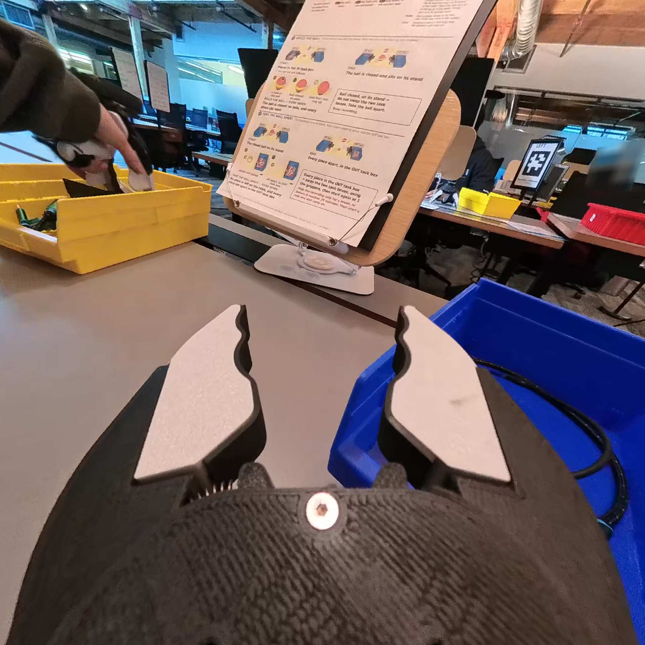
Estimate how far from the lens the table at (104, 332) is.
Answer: 29.7 centimetres
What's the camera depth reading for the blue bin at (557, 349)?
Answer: 31.2 centimetres
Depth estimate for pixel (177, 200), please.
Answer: 46.5 centimetres
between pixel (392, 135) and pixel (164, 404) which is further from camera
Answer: Pixel (392, 135)
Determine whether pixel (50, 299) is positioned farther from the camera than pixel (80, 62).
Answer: No
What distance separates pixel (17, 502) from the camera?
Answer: 16.4 centimetres
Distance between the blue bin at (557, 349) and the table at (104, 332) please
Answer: 51.1 centimetres
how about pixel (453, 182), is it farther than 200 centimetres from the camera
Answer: No
